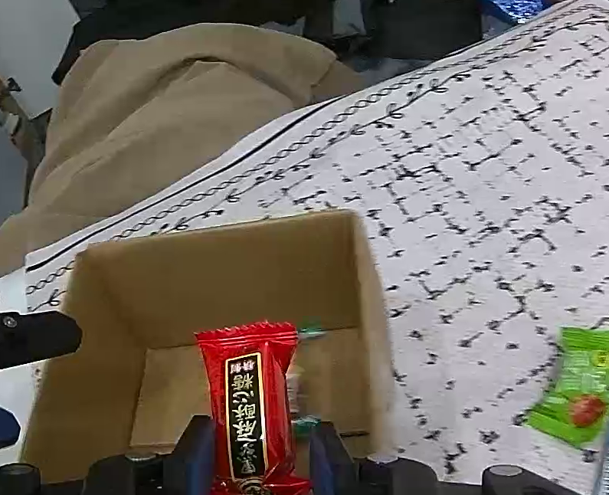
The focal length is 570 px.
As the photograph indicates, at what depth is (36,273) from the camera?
1.551 ft

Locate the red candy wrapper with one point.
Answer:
[250,414]

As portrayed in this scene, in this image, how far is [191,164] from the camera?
0.593 meters

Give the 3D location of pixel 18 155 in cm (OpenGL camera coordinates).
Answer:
(-78.7, 27.0, -143.2)

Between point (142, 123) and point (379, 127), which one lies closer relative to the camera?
point (379, 127)

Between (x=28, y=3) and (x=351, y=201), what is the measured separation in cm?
152.5

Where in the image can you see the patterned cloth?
(516, 203)

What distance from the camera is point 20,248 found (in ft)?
2.028

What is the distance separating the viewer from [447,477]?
0.875 ft

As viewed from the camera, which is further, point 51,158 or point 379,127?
point 51,158

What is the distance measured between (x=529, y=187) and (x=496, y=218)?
1.43 inches

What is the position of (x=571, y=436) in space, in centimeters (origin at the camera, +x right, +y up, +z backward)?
(13.5, -9.1, -25.1)

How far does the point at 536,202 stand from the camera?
360 mm

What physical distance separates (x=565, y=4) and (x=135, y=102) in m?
0.572

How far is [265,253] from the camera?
288 mm

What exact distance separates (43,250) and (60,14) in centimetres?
133.8

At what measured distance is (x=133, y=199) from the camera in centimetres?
58.5

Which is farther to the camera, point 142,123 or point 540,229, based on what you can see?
point 142,123

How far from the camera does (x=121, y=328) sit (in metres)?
0.317
